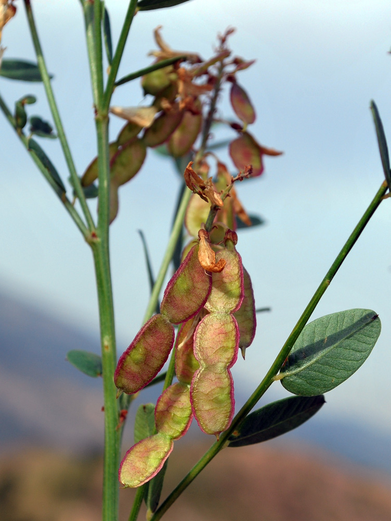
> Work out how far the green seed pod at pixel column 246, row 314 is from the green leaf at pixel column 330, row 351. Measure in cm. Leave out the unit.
1.7
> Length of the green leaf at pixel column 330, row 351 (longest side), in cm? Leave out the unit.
2.1
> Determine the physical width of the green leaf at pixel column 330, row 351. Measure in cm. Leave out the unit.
1.2
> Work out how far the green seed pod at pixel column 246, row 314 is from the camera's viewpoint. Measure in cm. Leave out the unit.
13.4
